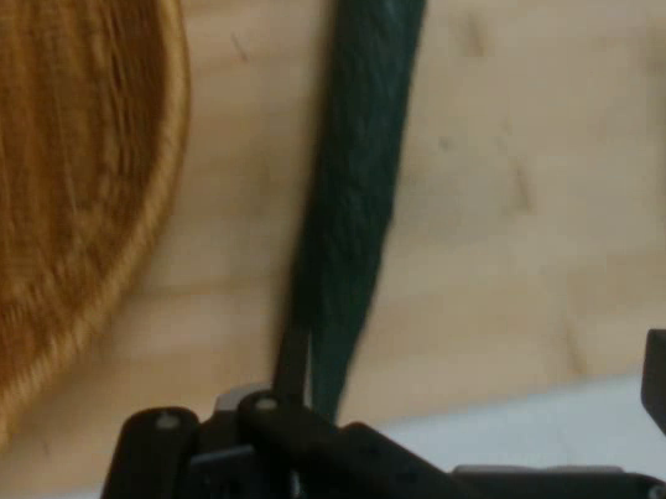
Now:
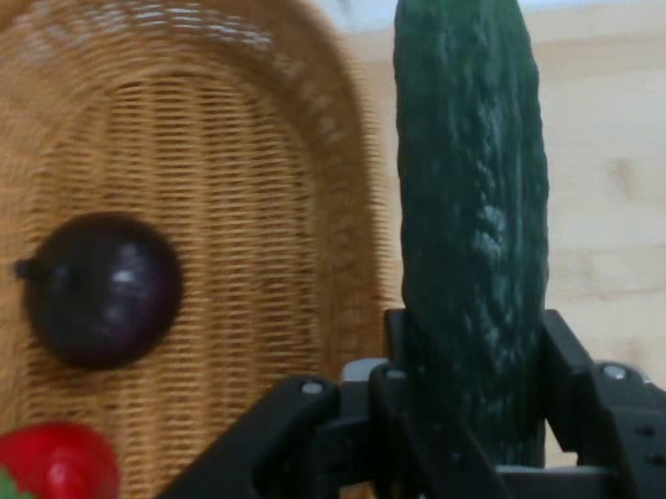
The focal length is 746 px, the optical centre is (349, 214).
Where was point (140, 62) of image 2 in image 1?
out of view
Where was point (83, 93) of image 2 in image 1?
out of view
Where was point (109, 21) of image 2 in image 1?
out of view
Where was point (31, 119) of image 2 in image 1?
out of view
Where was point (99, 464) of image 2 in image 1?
out of view
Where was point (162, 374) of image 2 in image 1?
out of view
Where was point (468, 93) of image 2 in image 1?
out of view
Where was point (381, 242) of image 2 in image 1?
out of view
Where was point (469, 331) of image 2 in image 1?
moved
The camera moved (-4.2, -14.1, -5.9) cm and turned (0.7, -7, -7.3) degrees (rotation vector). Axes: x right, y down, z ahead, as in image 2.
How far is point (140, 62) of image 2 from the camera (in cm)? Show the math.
Same point in image 1: out of view, so can't triangulate
Depth ≈ 44.7 cm
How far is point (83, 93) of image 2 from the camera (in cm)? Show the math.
Same point in image 1: out of view, so can't triangulate
Depth ≈ 44.8 cm
